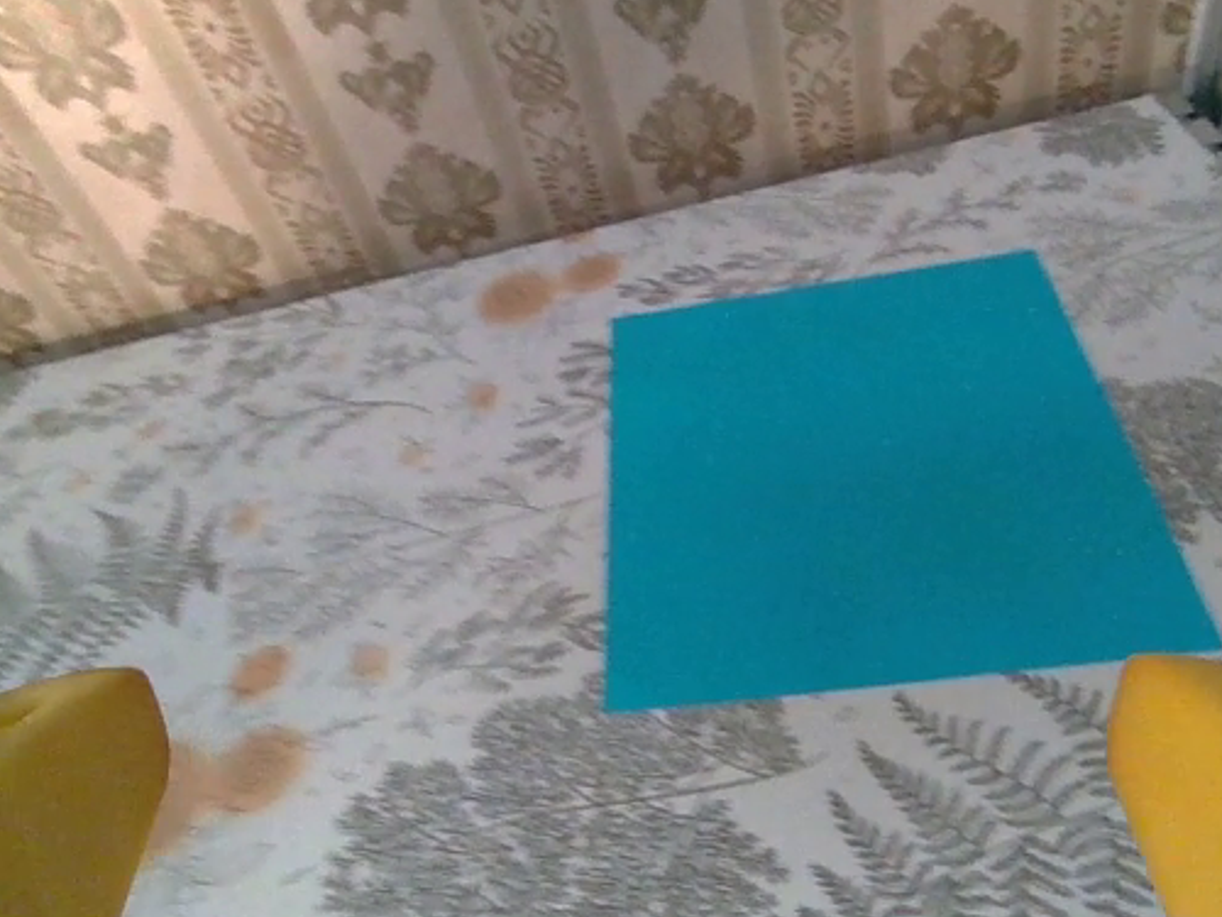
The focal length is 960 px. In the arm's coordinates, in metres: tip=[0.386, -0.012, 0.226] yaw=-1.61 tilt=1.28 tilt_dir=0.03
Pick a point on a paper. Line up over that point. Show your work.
Paper: pixel (876, 470)
Going straight down, the gripper lands: below the picture
Gap right in the picture ≈ 0.049 m
Gap up in the picture ≈ 0.193 m
Picture right, in the arm's axes = (cos(yaw), sin(yaw)) = (cos(-1.61), sin(-1.61)) = (-0.039, -0.999)
Picture up, in the arm's axes = (-sin(yaw), cos(yaw)) = (0.999, -0.039)
Move = gap right × picture right + gap up × picture up = 0.049 × (-0.039, -0.999) + 0.193 × (0.999, -0.039) = (0.191, -0.056) m
Target = tip + move = (0.386, -0.012) + (0.191, -0.056) = (0.577, -0.068) m
Distance to move = √(0.191² + (-0.056)²) = 0.199 m
Lined up to begin with (within 0.02 m)? 0.199 ≥ 0.02, so no
